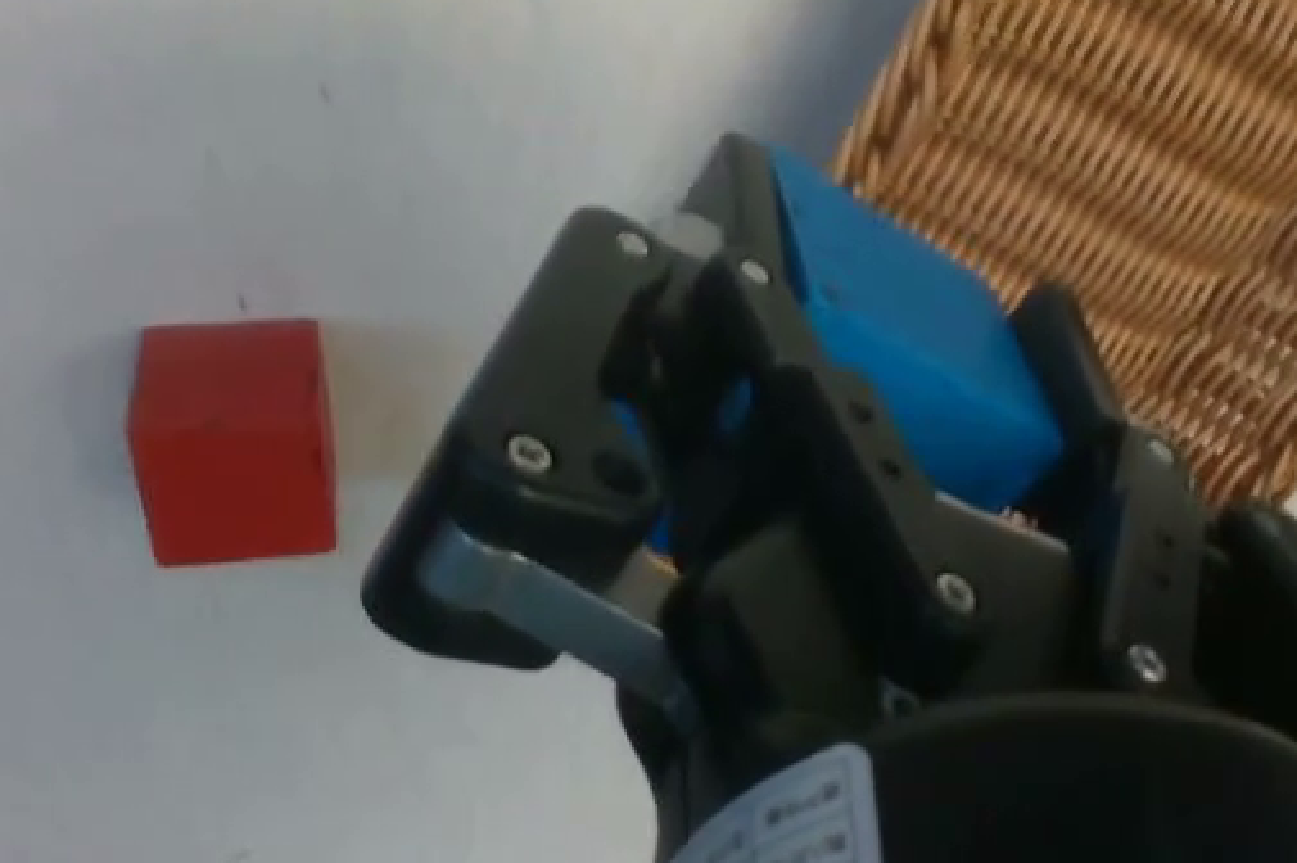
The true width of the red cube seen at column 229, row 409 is 0.050 metres.
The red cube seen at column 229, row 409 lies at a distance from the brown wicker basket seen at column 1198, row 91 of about 0.280 metres.
